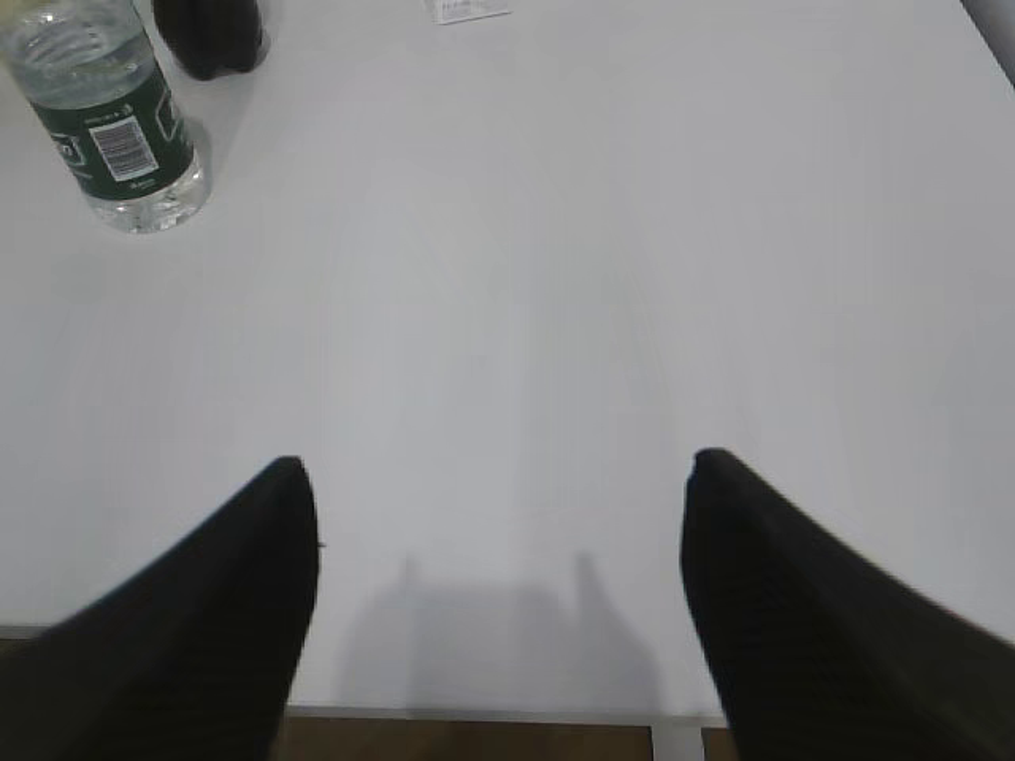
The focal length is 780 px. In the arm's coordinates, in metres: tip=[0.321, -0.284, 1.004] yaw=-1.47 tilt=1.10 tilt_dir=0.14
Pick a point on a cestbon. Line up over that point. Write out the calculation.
Cestbon: at (113, 116)
Where the gripper would land: (542, 751)
Gap right in the picture ≈ -0.165 m
Gap up in the picture ≈ 0.231 m
Picture right, in the arm's axes = (cos(yaw), sin(yaw)) = (cos(-1.47), sin(-1.47)) = (0.101, -0.995)
Picture up, in the arm's axes = (-sin(yaw), cos(yaw)) = (0.995, 0.101)
Move = gap right * picture right + gap up * picture up = -0.165 * (0.101, -0.995) + 0.231 * (0.995, 0.101) = (0.213, 0.188) m
Goal = tip + move = (0.321, -0.284) + (0.213, 0.188) = (0.534, -0.096) m
Distance to move = sqrt(0.213^2 + 0.188^2) = 0.284 m
Lined up already (within 0.02 m)? 0.284 >= 0.02, so no
